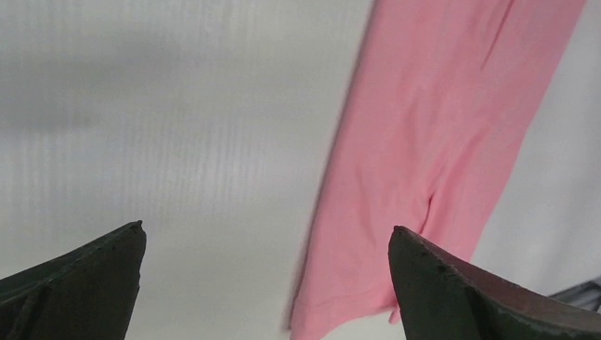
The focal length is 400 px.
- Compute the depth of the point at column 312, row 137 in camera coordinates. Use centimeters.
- 25.0 cm.
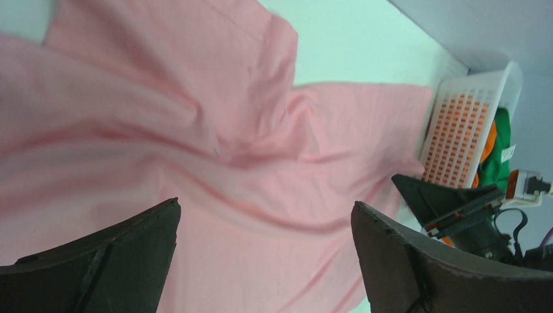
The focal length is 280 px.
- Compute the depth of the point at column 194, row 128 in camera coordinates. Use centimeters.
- 19.5 cm.
